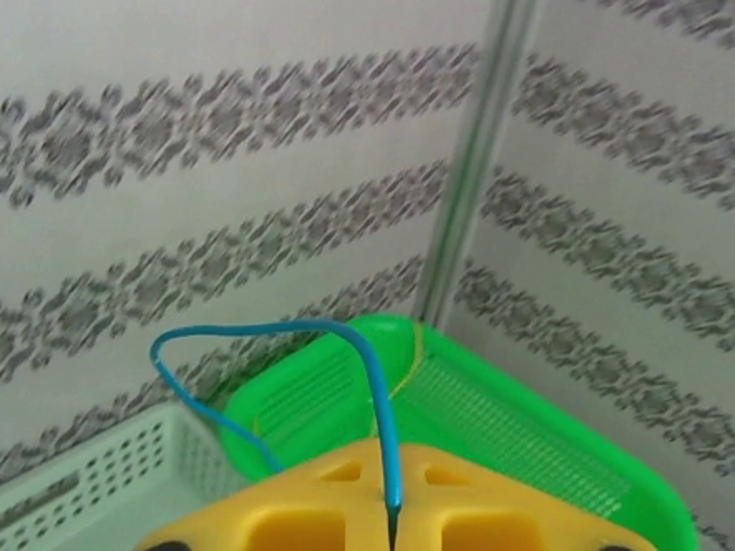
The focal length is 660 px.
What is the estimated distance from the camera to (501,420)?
65.8cm

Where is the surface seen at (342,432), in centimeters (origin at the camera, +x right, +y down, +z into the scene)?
(-2.5, 16.2, 68.8)

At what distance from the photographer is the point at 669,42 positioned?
1.890 ft

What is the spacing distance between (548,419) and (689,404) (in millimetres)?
177

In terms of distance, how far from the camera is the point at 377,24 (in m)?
0.546

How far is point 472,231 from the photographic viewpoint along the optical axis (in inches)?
31.60

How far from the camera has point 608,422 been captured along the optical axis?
760 mm

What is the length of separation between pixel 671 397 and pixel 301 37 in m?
0.530

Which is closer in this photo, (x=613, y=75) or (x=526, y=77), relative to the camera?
(x=613, y=75)

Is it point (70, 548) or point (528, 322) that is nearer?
point (70, 548)

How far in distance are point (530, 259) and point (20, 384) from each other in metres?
0.533

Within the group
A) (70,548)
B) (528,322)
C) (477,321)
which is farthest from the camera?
(477,321)

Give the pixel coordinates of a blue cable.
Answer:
[269,329]

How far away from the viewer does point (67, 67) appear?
1.237ft

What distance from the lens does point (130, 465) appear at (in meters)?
0.566

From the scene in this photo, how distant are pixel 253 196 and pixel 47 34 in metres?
0.215

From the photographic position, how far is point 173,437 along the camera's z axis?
588 mm

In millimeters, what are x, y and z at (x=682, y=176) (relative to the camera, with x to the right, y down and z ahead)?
(303, -95, 611)
